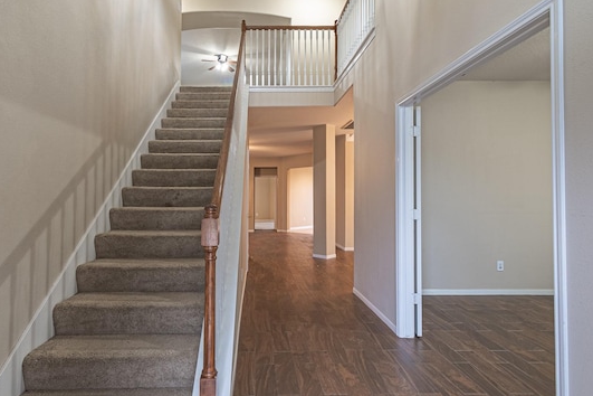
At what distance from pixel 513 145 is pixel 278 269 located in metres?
4.03

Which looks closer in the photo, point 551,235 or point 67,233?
point 67,233

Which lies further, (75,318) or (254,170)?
(254,170)

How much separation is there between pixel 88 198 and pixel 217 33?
682 cm

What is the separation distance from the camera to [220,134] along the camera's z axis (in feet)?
14.2

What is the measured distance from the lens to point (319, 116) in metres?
6.80

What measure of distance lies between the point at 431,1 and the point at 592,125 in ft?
5.69

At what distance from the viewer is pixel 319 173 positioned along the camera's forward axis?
24.7ft

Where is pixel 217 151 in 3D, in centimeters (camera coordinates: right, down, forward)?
(-86, -51, 401)

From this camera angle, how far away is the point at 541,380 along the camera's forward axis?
2396 mm

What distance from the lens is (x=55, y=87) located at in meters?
2.27

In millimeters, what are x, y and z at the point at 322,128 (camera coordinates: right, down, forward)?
(538, -1440, 7500)

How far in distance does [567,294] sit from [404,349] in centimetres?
170

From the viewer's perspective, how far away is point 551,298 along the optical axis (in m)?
4.40

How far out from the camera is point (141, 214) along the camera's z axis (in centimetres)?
306

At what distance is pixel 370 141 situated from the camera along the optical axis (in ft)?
13.3

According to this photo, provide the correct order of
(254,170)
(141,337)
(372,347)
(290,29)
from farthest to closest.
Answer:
(254,170), (290,29), (372,347), (141,337)

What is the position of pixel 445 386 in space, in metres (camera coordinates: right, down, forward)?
(0.97, 1.23, 2.35)

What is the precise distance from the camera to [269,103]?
19.9 ft

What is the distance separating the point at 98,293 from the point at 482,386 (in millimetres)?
2607

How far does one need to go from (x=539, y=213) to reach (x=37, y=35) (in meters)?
5.35

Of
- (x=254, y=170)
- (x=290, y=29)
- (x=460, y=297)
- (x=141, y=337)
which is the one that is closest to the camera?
(x=141, y=337)

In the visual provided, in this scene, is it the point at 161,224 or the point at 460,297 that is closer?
the point at 161,224
